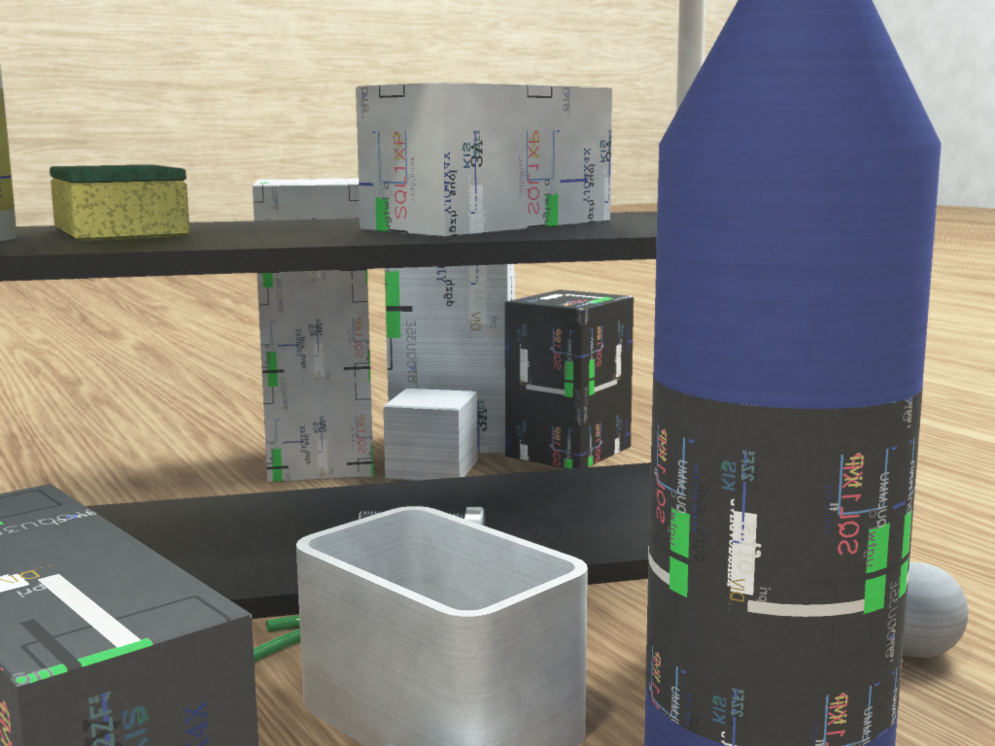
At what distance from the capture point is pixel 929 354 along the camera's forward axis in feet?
3.938

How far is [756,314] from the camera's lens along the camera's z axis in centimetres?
33.7

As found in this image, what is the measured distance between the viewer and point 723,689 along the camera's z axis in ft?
1.201

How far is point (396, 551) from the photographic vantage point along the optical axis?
504mm

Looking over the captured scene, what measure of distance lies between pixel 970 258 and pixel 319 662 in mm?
1875

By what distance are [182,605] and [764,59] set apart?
0.238 meters

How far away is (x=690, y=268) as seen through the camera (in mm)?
350

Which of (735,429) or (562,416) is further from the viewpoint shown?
(562,416)

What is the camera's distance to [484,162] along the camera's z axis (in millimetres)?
584

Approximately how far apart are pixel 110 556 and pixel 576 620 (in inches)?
6.78

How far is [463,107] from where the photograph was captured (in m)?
0.567

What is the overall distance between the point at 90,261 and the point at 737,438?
31.1 cm

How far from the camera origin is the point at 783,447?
0.342m

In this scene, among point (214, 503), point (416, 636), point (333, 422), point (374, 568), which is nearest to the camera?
point (416, 636)

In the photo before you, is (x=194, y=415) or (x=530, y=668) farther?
(x=194, y=415)

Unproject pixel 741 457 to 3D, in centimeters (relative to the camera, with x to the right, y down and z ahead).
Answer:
(7.5, 2.6, 34.8)

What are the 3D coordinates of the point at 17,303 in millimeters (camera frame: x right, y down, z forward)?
(-675, -98, 1587)
